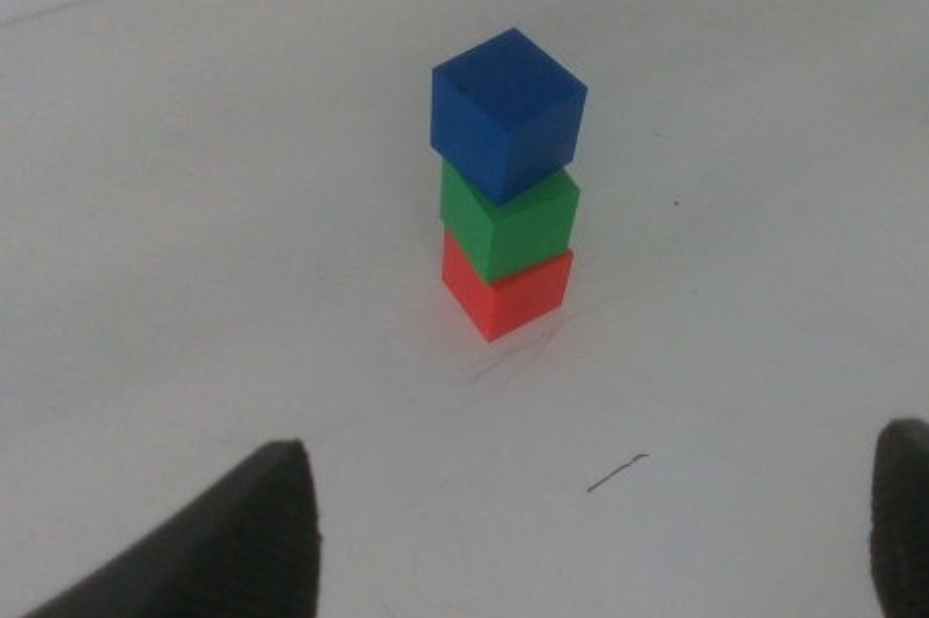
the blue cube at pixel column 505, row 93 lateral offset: Left: 3.2 centimeters.
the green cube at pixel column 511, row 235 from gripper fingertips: 33.3 centimeters.
